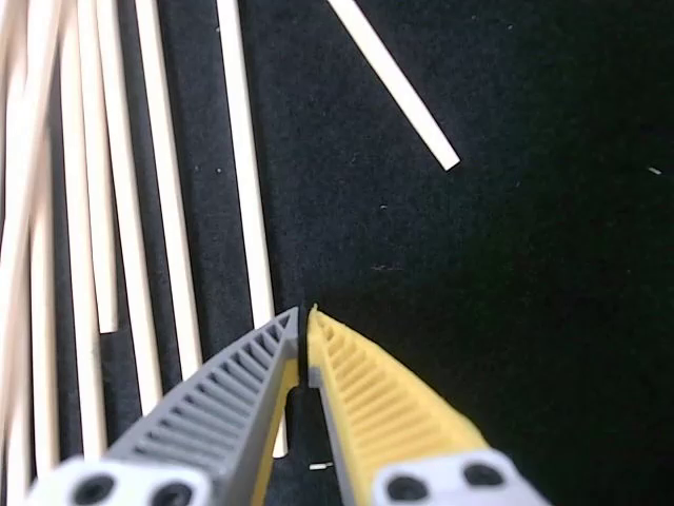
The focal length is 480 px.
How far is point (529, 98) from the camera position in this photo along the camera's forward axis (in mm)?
139

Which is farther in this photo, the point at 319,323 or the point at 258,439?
the point at 319,323

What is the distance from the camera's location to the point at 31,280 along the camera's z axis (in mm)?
149

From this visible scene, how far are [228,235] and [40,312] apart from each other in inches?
2.47

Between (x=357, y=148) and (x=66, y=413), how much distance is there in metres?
0.121

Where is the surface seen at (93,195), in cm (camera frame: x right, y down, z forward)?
(-7.1, -1.6, 14.8)

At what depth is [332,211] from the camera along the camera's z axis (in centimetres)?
14.2

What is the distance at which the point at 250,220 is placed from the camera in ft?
0.469

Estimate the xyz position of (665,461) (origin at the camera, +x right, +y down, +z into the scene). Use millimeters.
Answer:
(94, 59, 131)

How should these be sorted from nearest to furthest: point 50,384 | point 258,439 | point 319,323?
point 258,439
point 319,323
point 50,384

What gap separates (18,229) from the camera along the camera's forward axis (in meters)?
0.147

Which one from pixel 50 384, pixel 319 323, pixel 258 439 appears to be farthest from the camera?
pixel 50 384

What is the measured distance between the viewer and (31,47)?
149 millimetres

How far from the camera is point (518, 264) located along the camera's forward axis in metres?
0.137

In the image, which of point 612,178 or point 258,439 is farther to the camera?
point 612,178

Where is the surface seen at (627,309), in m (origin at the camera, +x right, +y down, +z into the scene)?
(0.084, 0.017, 0.134)

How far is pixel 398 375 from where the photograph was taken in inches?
3.91

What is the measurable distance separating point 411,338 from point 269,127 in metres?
0.076

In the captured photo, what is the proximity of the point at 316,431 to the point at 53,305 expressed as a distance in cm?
9.0

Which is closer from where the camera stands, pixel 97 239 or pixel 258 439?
pixel 258 439

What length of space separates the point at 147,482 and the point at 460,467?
0.046 metres

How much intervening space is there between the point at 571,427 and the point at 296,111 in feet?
0.394

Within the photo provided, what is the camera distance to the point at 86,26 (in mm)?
149
